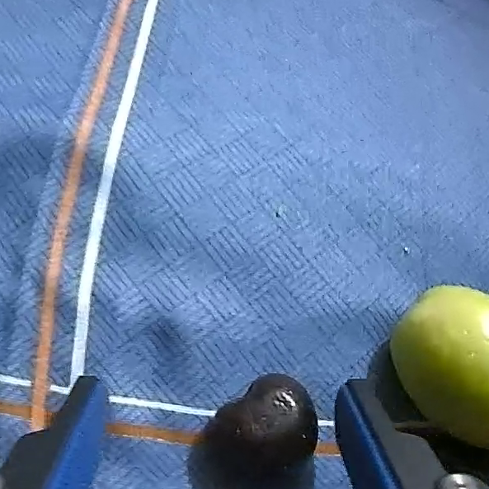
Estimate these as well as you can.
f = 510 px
[INFO] the dark fruit at (x=265, y=430) width (real): 1.1 inches.
[INFO] viewer distance to the green fruit at (x=467, y=359): 4.5 inches.
